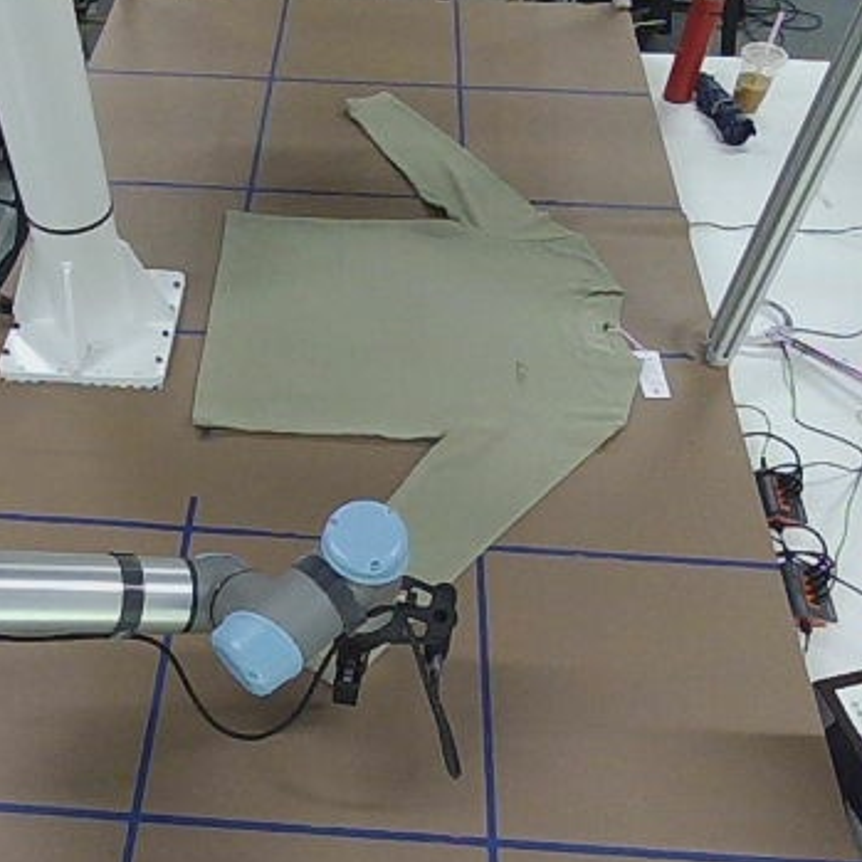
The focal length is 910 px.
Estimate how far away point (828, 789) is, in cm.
104.4
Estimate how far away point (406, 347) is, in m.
1.460
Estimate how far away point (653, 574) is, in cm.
121.7
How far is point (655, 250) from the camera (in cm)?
162.3
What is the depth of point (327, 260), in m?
1.586
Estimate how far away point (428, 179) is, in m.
1.734
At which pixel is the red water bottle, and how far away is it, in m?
(700, 28), 1.945 m
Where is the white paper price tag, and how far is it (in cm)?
(653, 379), 142.2 cm
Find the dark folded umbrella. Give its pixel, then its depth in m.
(712, 97), 2.041 m
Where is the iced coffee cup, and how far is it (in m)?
(761, 62), 2.007 m
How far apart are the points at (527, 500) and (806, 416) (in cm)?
59.8
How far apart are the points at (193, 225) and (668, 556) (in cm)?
100.4
